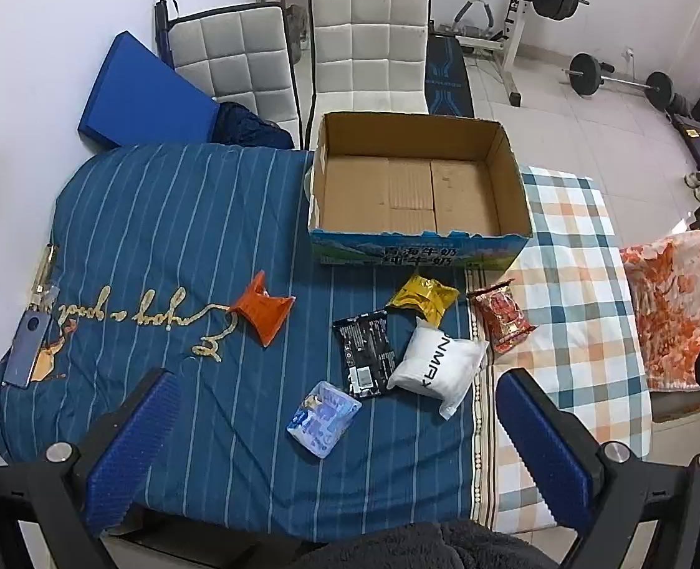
**Question:** Tell me how far it is between the blue striped quilt seen at (159, 231) and the spot at pixel (56, 119). Tell me briefly.
**Answer:** Roughly 36.6 cm.

**Question:** How much distance separates the camera from the phone seen at (29, 352)? Tell me briefly.
**Answer:** 51.0 cm, roughly.

**Question:** How far away from the viewer does the blue striped quilt seen at (159, 231) sit? Tell me briefly.
**Answer:** Estimated at 64.0 cm.

**Question:** Distance of the empty cardboard box seen at (418, 138) from the lens? Tell me briefly.
**Answer:** 68.0 cm.

**Question:** Can you measure the phone seen at (29, 352) to the spot at pixel (62, 116)? Tell me briefly.
**Answer:** Just about 49.3 cm.

